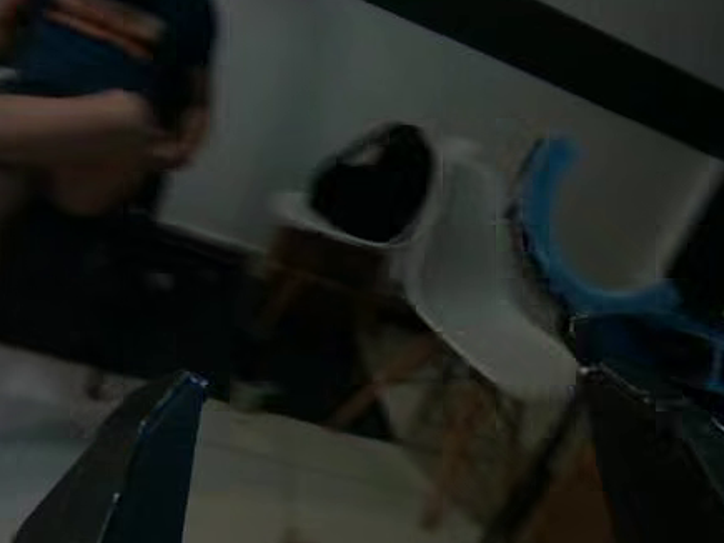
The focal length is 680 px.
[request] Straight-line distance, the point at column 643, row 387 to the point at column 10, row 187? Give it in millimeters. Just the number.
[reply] 1087
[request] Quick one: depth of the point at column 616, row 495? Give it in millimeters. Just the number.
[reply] 93
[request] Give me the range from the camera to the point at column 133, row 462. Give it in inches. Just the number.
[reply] 3.0
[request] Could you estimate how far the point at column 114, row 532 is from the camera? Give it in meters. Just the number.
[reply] 0.070
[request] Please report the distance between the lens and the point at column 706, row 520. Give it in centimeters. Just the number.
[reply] 7.4
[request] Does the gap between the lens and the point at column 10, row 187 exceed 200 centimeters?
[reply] no
